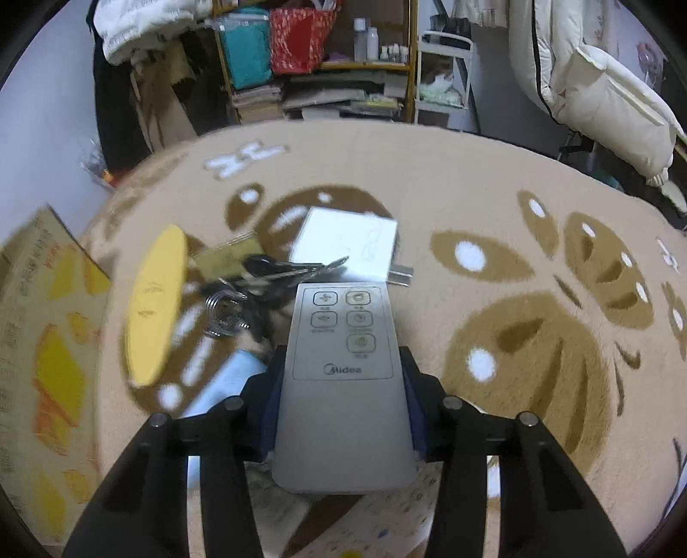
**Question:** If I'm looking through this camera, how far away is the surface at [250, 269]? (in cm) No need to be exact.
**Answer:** 16

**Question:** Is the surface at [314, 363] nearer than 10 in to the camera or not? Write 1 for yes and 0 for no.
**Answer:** 1

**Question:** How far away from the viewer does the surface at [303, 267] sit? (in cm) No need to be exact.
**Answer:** 16

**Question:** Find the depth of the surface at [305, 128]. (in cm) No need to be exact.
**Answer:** 32

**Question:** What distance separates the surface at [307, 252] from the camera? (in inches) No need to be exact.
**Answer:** 6

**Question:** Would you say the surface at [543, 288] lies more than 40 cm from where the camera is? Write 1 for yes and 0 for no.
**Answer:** 0

